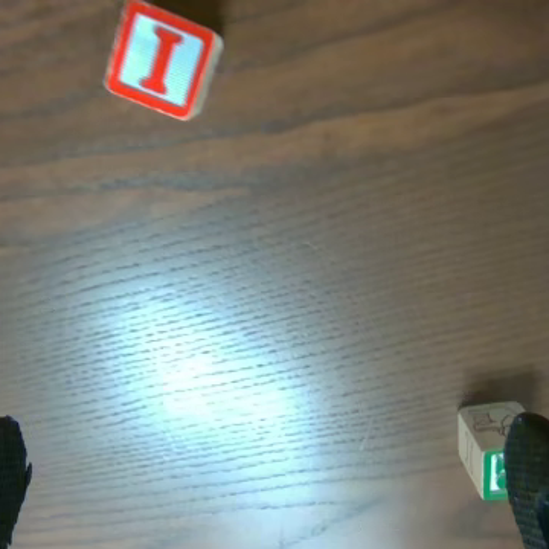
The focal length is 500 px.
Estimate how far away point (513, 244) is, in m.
0.213
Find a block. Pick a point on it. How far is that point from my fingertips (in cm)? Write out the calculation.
Where the fingertips would meet: pixel (255, 454), depth: about 9.5 cm
Block: pixel (166, 48), depth: about 15.9 cm
Ahead = object depth - fingertip depth = 15.9 - 9.5 = 6.4 cm
Right of the fingertips: about -2.9 cm
Down from the fingertips: about -10.7 cm
Distance = sqrt(ahead^2 + right^2 + down^2) = sqrt(6.4^2 + (-2.9)^2 + (-10.7)^2) = 12.8 cm
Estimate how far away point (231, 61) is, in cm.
18.8
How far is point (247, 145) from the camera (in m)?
0.200
